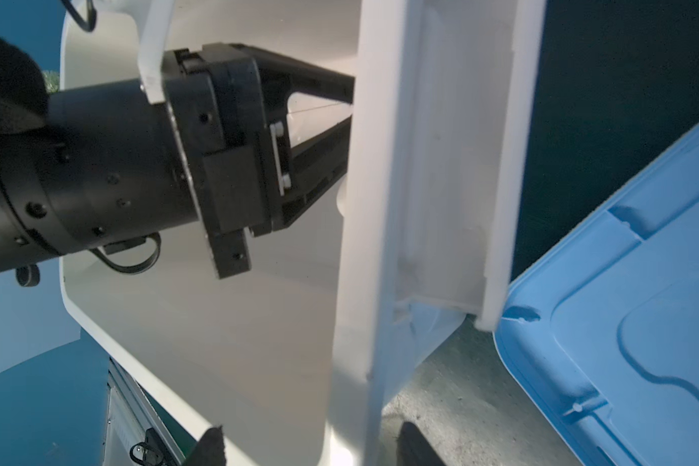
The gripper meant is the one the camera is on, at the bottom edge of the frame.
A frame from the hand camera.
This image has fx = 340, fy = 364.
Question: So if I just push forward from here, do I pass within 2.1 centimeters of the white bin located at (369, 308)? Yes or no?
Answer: No.

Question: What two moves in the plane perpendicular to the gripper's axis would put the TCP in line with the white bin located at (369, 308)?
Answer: Right by 1.8 centimeters / up by 3.6 centimeters.

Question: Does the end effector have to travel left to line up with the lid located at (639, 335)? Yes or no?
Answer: No.

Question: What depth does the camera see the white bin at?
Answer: 8.7 centimeters.

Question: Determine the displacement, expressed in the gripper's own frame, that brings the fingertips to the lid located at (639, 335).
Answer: Right by 17.3 centimeters / down by 2.8 centimeters / forward by 7.3 centimeters.

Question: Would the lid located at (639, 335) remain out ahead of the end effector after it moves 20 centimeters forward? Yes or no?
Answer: No.

